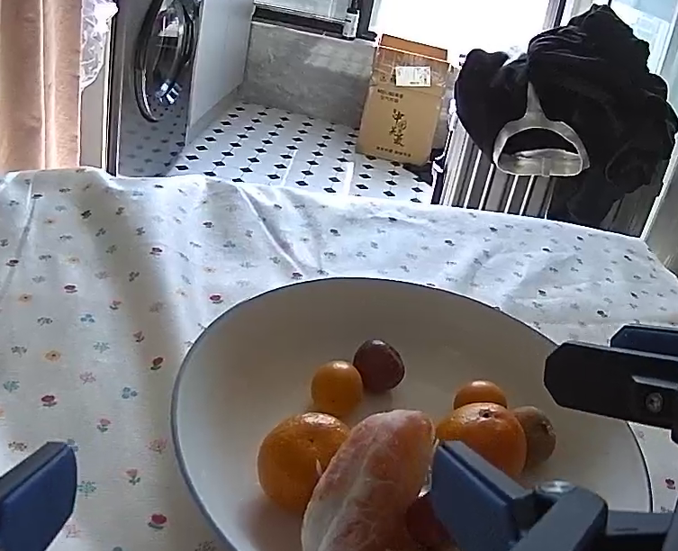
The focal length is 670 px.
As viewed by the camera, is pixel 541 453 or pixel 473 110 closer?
pixel 541 453

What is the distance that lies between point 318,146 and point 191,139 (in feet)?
1.647

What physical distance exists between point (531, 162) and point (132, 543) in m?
1.117

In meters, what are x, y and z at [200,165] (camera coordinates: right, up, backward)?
(-0.458, 0.370, -2.186)

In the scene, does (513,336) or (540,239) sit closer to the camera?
(513,336)

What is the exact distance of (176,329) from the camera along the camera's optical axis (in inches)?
12.87

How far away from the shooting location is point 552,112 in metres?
1.179

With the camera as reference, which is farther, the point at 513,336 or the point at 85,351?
the point at 513,336

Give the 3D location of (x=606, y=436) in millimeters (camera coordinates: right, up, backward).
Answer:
(126, -73, -289)

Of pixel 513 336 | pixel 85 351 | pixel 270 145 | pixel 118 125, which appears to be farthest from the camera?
pixel 270 145

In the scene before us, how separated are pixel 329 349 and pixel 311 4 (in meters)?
2.667

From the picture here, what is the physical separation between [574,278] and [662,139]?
2.678 feet

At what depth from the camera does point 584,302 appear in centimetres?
45.3

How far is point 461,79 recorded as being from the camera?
1.202 metres

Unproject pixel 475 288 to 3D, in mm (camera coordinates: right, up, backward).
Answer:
(91, -8, -438)

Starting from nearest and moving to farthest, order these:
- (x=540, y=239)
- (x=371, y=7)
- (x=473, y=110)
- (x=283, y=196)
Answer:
(x=283, y=196), (x=540, y=239), (x=473, y=110), (x=371, y=7)

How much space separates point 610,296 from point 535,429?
21.8cm

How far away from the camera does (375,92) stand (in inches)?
95.43

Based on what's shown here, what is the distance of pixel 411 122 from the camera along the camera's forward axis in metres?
2.432

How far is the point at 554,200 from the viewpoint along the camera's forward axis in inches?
49.20

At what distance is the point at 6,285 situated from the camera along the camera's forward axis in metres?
0.334

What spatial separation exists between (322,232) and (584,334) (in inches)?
7.46

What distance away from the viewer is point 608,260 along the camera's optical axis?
0.524 metres
